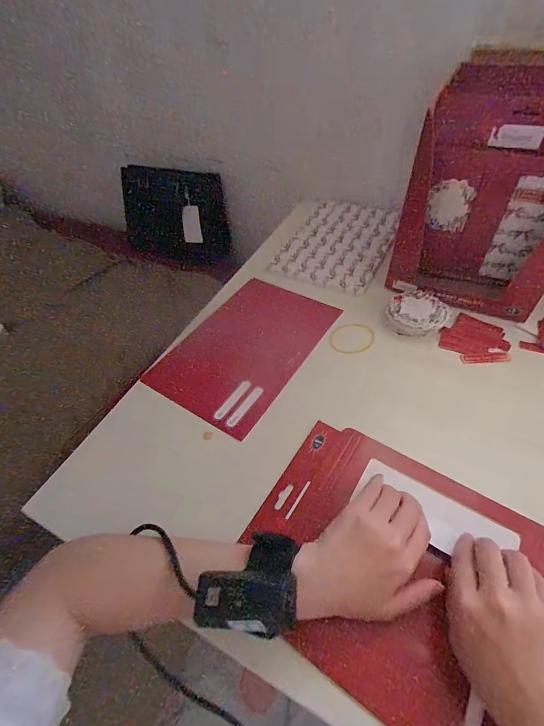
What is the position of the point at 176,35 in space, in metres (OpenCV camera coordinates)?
(-0.132, -0.453, 0.495)

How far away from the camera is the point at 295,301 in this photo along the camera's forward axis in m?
0.548

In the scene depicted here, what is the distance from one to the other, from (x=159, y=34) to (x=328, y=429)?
22.03 inches

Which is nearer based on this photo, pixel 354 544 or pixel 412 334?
pixel 354 544

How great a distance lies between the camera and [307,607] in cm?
26.8

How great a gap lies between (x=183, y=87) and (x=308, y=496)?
23.88 inches

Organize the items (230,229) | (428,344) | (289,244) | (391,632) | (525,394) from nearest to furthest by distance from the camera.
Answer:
(391,632) < (525,394) < (428,344) < (289,244) < (230,229)

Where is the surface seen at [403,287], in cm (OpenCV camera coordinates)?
(19.8, -11.2, 53.4)

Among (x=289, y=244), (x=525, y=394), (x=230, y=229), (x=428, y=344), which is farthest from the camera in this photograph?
(x=230, y=229)

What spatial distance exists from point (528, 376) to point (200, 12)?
66.1cm

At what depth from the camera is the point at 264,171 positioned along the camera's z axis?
0.709m

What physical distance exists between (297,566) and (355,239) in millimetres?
554

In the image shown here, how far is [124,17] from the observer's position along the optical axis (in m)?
0.426

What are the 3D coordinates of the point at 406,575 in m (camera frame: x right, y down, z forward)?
(0.107, 0.169, 0.285)

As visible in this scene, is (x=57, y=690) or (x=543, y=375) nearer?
(x=57, y=690)

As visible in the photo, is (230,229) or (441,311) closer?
(441,311)

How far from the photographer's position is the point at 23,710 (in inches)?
9.18

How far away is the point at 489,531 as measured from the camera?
33.3 cm

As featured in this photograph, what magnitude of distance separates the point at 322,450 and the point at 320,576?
14.1 cm

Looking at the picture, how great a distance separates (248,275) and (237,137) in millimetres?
267

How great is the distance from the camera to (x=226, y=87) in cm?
58.5

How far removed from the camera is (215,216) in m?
0.714

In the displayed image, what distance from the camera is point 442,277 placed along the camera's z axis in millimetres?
523
